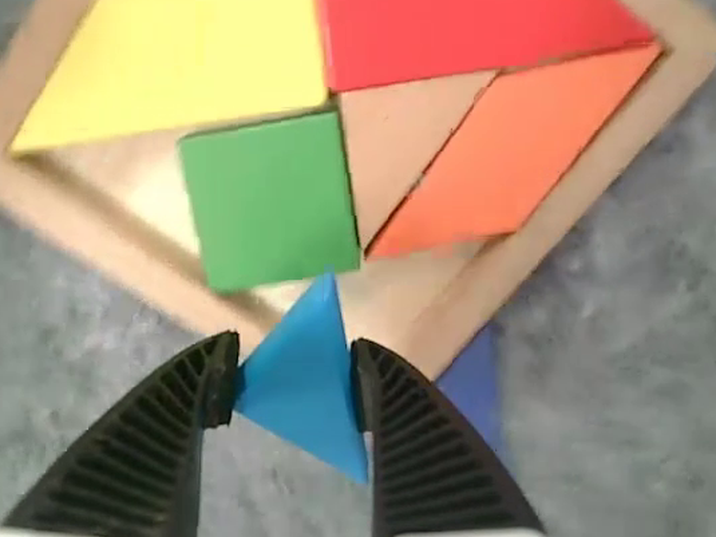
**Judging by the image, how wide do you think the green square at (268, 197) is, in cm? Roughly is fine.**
4 centimeters

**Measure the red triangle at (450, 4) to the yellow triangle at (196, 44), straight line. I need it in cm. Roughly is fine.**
5 centimeters

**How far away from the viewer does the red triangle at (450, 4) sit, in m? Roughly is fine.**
0.12 meters

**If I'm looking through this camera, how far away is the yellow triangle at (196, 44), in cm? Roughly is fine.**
13 centimeters

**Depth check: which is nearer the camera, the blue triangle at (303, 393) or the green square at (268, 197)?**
the blue triangle

